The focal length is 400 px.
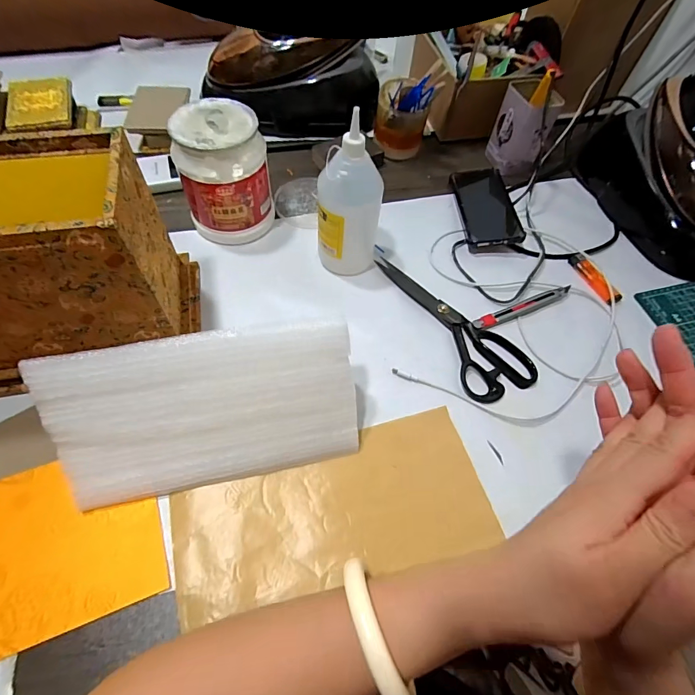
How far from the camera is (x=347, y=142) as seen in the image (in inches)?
16.07

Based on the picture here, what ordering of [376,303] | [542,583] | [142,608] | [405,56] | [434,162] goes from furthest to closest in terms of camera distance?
[405,56] → [434,162] → [376,303] → [142,608] → [542,583]

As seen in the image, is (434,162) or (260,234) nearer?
(260,234)

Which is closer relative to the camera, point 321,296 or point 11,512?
point 11,512

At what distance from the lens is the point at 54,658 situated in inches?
12.72

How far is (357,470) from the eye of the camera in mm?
411

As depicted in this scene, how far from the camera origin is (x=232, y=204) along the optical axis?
1.637 ft

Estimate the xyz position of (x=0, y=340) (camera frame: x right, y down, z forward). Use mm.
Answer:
(-322, -6, 372)

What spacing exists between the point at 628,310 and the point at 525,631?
1.607 ft

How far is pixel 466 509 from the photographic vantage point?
395 mm

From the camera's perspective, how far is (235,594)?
35.0 centimetres

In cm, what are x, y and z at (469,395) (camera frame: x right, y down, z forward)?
(13.9, 5.4, 45.6)

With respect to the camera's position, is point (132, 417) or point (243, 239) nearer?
point (132, 417)

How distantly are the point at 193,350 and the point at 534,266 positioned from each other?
45.6 cm

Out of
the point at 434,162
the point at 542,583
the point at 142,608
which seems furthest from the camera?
the point at 434,162

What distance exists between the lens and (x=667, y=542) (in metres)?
0.182

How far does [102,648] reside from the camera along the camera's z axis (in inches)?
12.86

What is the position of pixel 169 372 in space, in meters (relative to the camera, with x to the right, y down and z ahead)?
(-0.153, 0.021, 0.344)

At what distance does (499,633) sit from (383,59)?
0.948 meters

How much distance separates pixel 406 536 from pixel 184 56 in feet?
3.103

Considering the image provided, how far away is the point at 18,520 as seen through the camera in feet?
1.202

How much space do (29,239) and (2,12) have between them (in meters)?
0.727

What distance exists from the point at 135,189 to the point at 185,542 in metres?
0.326
